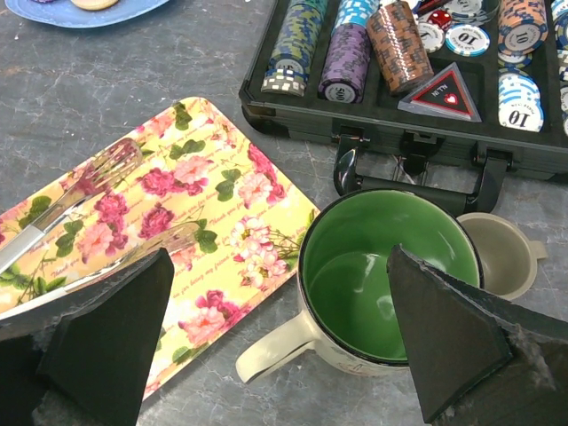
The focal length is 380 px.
Q: Along the image's horizontal, which way should someone push the green-lined mug near x=343, y=326 to move it toward the small beige cup near x=510, y=255, right or left?
A: right
Q: Which way, right or left, would the small beige cup near x=510, y=255 travel in the picture if someone kicked it straight at the green-lined mug near x=343, y=326?
A: left
Q: If a banner gradually covered the image from the top down, which of the small beige cup near x=510, y=255 or the green-lined mug near x=343, y=326 would be hidden first?
A: the small beige cup
